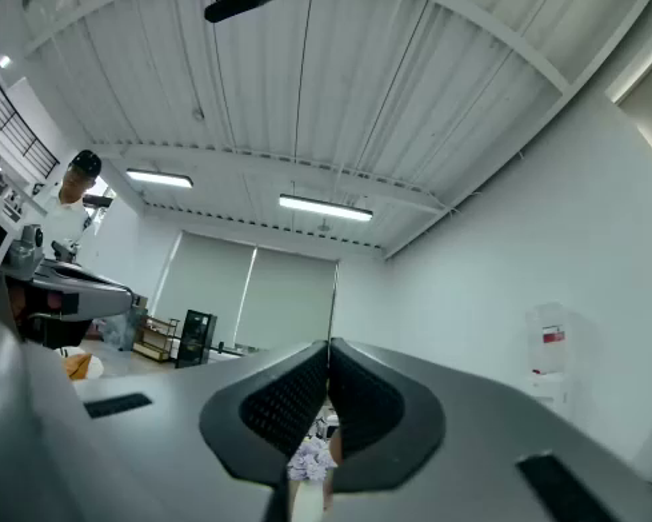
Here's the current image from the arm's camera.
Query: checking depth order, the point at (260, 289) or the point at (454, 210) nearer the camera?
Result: The point at (454, 210).
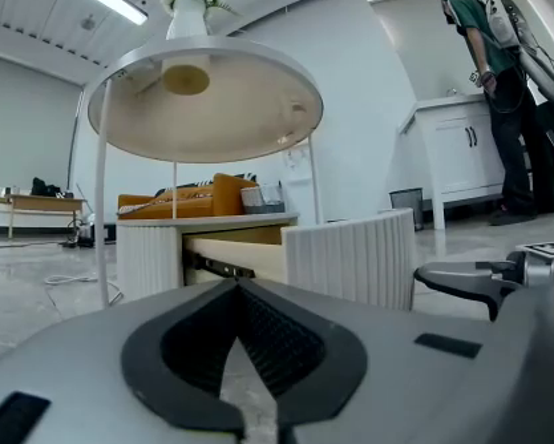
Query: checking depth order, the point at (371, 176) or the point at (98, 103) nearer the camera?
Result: The point at (98, 103).
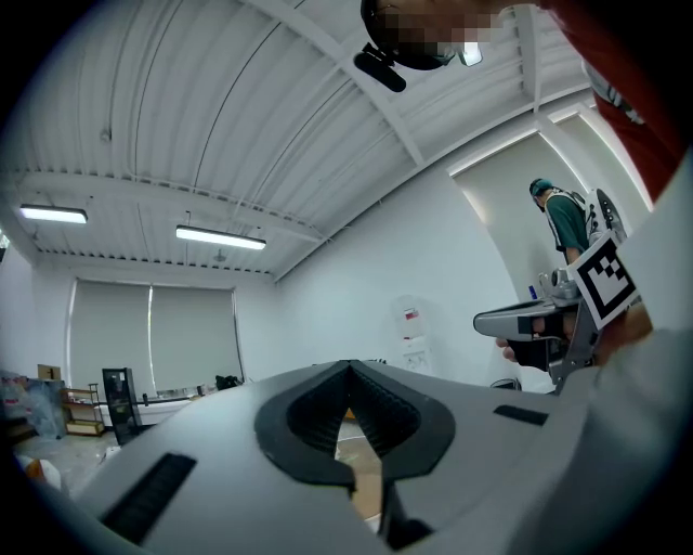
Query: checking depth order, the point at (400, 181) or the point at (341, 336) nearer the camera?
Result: The point at (400, 181).
